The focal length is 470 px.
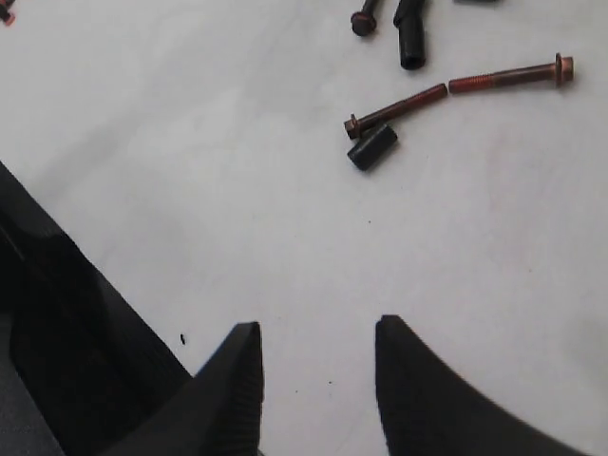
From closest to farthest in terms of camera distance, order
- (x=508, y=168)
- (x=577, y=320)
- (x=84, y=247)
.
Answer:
1. (x=577, y=320)
2. (x=508, y=168)
3. (x=84, y=247)

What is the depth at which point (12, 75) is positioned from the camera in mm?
557

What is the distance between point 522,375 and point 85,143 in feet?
1.371

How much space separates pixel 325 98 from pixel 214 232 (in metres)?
0.132

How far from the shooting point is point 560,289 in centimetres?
25.2

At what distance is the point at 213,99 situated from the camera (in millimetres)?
402

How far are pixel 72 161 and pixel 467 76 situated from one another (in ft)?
1.206

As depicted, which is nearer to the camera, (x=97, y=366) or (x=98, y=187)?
(x=97, y=366)

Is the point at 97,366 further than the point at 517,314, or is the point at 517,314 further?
the point at 97,366

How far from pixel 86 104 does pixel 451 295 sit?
39.9cm

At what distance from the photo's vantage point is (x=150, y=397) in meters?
0.339

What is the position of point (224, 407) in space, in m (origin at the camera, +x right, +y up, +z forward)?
(-0.015, -0.035, 0.082)

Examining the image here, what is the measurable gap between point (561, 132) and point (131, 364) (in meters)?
0.333

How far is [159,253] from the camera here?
377mm

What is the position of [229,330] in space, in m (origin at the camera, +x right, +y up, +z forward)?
(-0.057, -0.086, 0.329)

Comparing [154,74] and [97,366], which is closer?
[97,366]

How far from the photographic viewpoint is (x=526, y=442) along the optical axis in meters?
0.065

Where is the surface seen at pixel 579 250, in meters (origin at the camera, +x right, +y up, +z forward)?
(0.145, -0.023, 0.253)

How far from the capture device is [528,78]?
0.287 m

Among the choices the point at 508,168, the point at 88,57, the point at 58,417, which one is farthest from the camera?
the point at 88,57

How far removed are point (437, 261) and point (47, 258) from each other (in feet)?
1.137

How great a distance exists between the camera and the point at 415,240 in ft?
0.959

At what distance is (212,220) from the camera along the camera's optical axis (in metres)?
0.364
